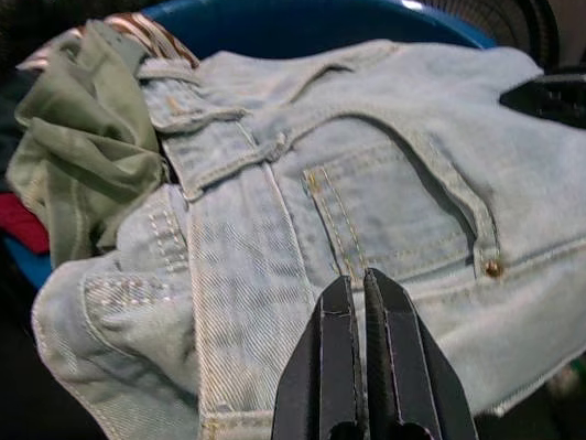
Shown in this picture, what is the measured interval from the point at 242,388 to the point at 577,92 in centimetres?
17.8

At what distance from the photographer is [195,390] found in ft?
0.47

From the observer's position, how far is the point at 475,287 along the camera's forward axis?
0.15 meters

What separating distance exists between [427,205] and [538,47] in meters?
0.59

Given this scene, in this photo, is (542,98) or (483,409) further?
(542,98)

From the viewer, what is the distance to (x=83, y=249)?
0.688 ft

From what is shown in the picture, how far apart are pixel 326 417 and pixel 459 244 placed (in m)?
0.11

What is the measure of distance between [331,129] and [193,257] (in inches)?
3.34

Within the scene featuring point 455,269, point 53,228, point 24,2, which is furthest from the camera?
point 24,2

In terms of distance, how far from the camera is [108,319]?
0.15 metres

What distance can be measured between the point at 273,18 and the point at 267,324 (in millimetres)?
299

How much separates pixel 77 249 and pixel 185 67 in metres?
0.15

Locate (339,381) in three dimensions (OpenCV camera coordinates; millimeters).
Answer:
(8, 27, 75)

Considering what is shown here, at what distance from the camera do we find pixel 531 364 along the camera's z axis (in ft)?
0.53

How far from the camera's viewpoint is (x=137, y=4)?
34.9 centimetres

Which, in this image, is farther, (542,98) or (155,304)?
(542,98)

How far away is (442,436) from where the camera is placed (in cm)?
6.6

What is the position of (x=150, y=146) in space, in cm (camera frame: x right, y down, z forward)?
(-7.7, -4.0, 24.4)

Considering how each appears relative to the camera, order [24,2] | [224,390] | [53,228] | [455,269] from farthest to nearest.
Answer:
[24,2]
[53,228]
[455,269]
[224,390]

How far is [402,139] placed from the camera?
7.29 inches

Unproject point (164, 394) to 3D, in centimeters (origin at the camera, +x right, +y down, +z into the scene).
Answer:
(-4.2, 5.7, 14.6)

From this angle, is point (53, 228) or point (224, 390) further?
point (53, 228)

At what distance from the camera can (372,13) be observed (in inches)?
14.03
